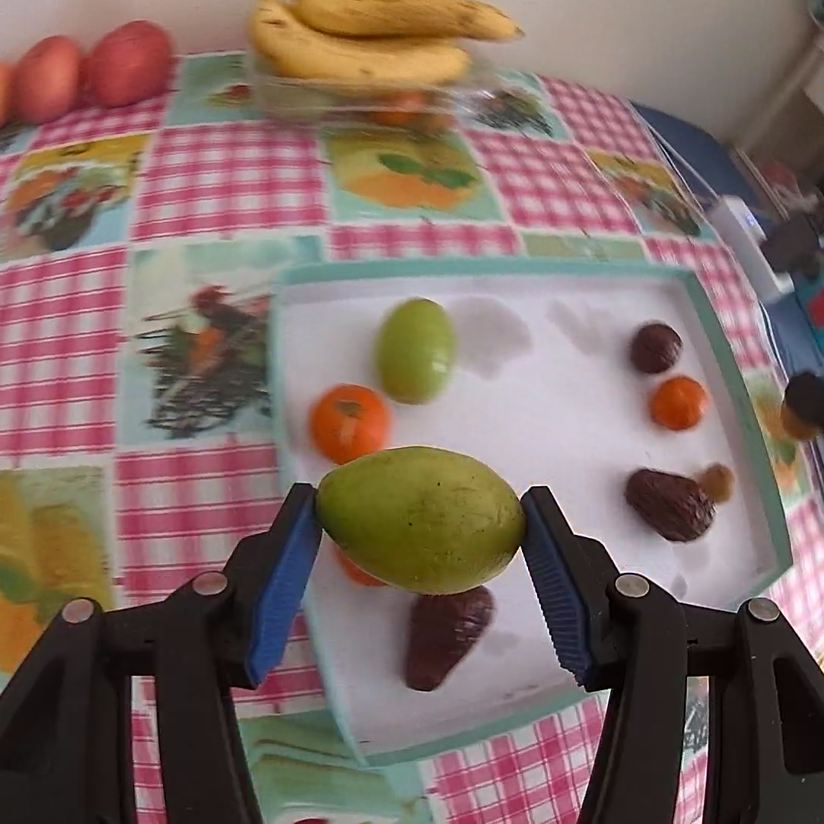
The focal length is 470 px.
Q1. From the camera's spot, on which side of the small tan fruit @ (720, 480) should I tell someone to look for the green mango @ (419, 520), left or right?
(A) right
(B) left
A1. B

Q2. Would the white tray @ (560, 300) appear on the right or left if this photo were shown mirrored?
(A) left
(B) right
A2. A

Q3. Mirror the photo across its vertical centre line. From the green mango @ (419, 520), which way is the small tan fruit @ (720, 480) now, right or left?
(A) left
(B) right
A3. A

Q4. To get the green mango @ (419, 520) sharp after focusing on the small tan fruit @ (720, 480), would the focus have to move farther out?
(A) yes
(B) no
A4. B

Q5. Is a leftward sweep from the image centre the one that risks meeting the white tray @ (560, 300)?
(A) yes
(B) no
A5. B

